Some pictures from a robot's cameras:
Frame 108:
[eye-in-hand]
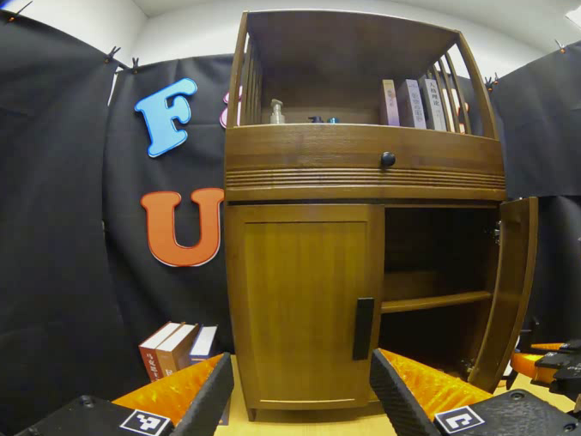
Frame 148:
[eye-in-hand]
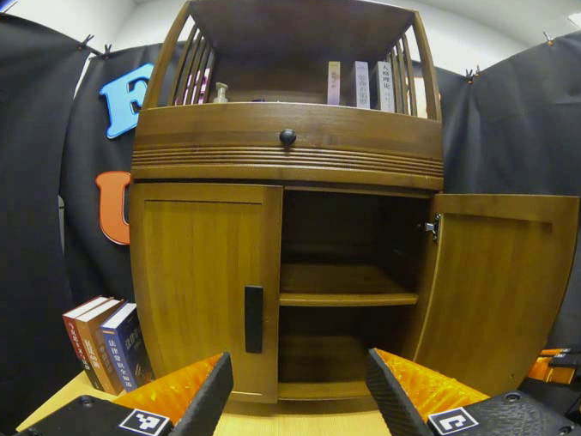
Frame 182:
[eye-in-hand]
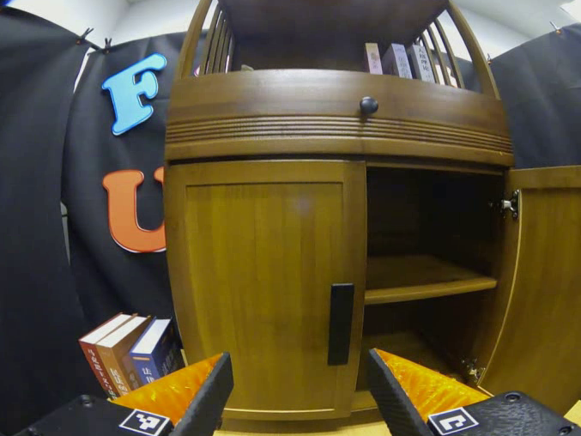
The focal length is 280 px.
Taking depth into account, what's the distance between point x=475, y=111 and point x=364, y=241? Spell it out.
thirty-one centimetres
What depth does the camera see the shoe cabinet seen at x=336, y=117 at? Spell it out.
thirty-four centimetres
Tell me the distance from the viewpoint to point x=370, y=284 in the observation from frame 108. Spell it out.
forty-five centimetres
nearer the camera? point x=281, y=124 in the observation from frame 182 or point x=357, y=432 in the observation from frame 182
point x=281, y=124 in the observation from frame 182
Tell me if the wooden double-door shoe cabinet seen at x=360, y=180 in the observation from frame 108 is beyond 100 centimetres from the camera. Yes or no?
no
